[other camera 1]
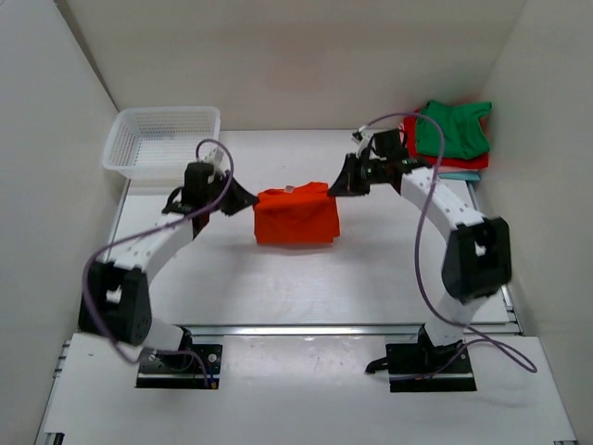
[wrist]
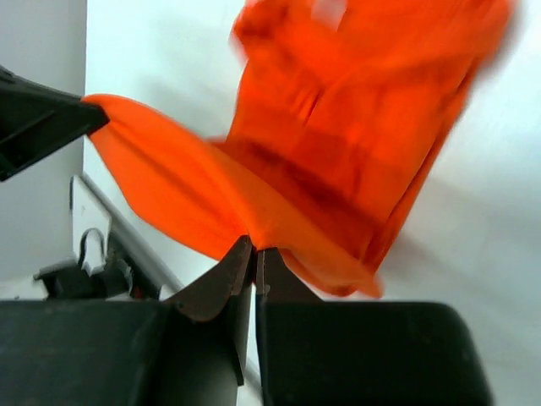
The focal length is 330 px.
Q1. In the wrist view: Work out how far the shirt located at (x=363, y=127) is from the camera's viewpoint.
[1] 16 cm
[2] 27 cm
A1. 2

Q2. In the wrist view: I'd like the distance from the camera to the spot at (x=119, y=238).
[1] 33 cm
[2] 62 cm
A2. 2

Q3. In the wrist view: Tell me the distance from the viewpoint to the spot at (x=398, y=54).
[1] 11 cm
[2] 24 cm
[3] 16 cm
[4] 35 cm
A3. 2

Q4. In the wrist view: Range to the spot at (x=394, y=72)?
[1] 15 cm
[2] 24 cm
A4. 2

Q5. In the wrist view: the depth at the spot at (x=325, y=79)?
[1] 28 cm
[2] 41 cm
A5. 1

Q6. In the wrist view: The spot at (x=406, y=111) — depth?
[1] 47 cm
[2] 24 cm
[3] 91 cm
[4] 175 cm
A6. 2

